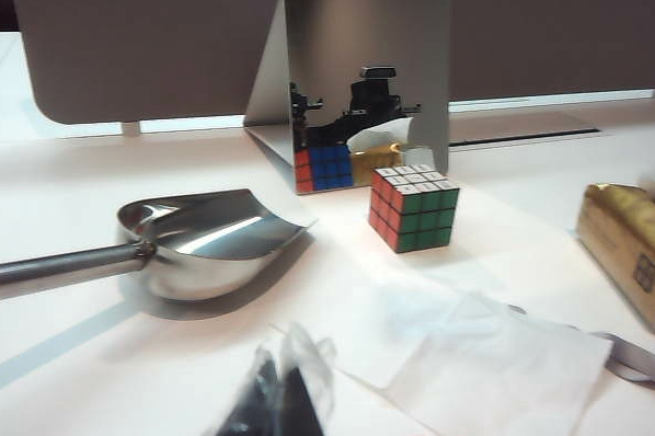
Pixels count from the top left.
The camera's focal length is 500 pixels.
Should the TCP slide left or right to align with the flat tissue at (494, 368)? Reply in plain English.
The flat tissue at (494, 368) lies to the gripper's right.
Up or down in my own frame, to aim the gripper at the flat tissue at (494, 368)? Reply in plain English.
In the gripper frame, pointing straight at the flat tissue at (494, 368) requires the gripper to move down.
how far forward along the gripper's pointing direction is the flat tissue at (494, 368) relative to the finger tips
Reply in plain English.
The along-axis distance from the fingertips to the flat tissue at (494, 368) works out to 160 mm.
